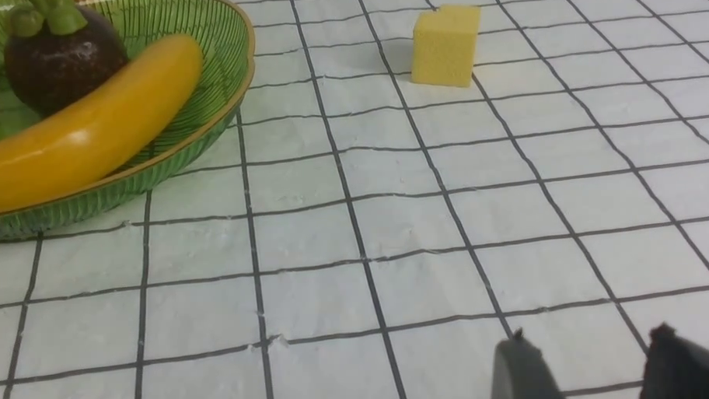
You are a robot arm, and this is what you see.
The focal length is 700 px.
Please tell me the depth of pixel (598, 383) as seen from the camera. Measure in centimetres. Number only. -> 25.8
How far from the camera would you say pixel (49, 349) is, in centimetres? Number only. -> 26.8
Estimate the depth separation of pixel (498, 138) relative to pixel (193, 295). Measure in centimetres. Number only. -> 8.8
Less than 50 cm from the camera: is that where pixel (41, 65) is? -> Yes.
